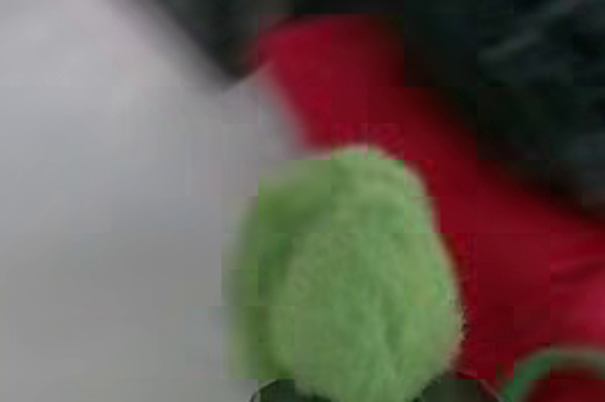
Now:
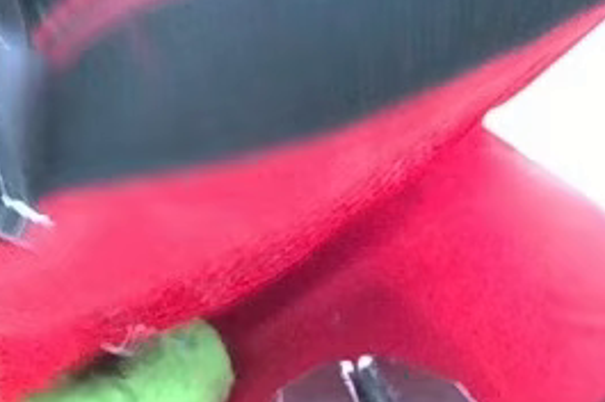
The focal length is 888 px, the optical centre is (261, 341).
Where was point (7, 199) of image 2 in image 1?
moved
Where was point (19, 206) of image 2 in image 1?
moved
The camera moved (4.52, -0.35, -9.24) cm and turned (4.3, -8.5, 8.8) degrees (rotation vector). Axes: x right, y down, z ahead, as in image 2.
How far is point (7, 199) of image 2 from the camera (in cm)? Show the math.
Same point in image 1: it moved, so can't triangulate
Estimated depth ≈ 14.8 cm
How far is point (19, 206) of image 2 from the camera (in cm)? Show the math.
Same point in image 1: it moved, so can't triangulate
Estimated depth ≈ 14.7 cm
